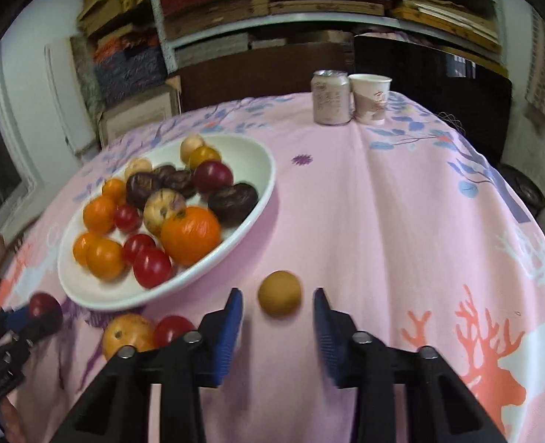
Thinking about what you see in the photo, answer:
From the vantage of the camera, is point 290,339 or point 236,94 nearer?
point 290,339

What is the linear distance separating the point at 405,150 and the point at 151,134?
0.53m

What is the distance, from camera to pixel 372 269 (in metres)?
0.14

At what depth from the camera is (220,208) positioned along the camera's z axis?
0.578ft

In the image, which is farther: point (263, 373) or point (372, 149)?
point (372, 149)

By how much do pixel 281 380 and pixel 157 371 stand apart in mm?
74

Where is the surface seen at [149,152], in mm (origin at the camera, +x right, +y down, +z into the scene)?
(-183, -104, 293)

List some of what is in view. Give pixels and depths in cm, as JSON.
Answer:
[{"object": "plate", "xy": [255, 158], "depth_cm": 23.5}, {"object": "small tan round fruit", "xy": [279, 292], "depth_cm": 12.6}]

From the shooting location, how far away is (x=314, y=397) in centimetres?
9.3

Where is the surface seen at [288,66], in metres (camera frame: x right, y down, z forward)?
(0.070, -0.740, 0.902)

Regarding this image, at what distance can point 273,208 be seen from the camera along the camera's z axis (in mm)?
214

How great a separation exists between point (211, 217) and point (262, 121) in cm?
29.9

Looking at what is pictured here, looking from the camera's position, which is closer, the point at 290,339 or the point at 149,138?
the point at 290,339

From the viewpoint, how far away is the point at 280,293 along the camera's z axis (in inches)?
4.96

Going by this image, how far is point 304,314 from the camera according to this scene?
0.440 ft

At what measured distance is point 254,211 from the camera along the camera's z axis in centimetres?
15.8

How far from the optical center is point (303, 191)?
22.7 cm

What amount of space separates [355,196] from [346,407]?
0.582 feet
